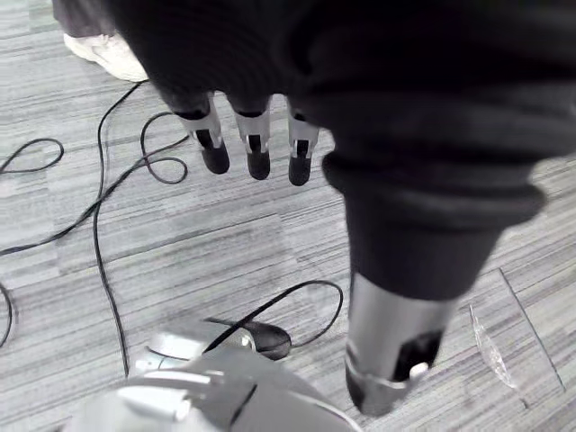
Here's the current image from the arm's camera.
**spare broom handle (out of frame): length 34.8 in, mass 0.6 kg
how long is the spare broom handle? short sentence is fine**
The spare broom handle is 34.8 in long.

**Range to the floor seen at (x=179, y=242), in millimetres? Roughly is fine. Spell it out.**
Five hundred eighty millimetres

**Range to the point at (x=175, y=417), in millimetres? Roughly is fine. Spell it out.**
One hundred forty-four millimetres

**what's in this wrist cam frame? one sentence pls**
A black and silver robotic hand points down over a grey wood-look floor with loose black cables, part of a white and grey device at the bottom, and a light-coloured shoe at the top left.

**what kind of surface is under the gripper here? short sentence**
It's a grey floor with a wood-grain plank pattern.

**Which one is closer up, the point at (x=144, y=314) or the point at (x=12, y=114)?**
The point at (x=144, y=314)

